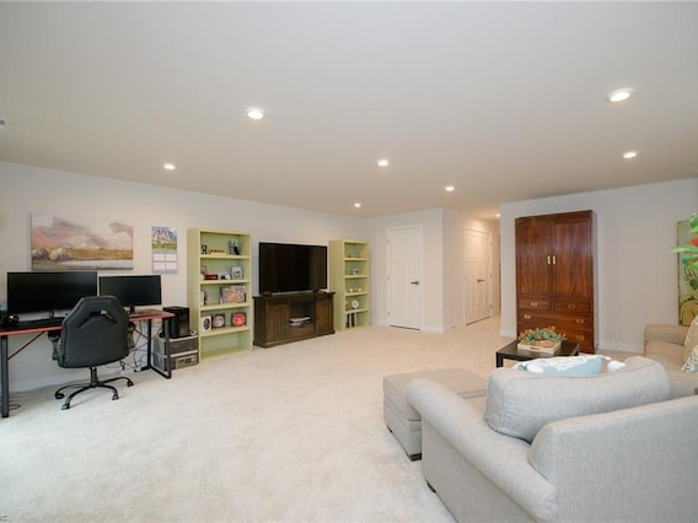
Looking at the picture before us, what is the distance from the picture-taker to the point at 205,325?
4853 mm

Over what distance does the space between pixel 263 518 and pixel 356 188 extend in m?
3.84

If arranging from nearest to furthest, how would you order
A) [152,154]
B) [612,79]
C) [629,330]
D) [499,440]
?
[499,440] < [612,79] < [152,154] < [629,330]

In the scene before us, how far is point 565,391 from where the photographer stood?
49.7 inches

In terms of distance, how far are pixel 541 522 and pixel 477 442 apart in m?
0.32

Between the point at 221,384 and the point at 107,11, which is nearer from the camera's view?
the point at 107,11

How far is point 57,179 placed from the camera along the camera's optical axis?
12.8ft

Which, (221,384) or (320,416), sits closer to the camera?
(320,416)

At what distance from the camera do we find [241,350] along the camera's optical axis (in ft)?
16.9

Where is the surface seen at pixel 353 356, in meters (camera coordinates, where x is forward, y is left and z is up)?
(4.70, -0.06, -1.33)

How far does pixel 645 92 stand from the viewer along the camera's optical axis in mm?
2144

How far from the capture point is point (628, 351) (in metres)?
4.72

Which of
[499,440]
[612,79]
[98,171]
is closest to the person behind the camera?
[499,440]

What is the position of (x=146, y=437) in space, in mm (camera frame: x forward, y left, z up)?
(2573, 1519, -1328)

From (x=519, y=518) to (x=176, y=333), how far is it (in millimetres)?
4245

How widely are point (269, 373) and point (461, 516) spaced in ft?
9.41

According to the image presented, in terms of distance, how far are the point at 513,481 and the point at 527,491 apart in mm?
59

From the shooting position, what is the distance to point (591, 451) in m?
1.10

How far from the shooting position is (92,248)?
13.4 ft

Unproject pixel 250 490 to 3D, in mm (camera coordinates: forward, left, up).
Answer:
(1947, 566, -1317)

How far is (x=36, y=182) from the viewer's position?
3778 mm

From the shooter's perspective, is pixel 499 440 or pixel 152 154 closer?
pixel 499 440

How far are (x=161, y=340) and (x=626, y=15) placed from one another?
494 cm
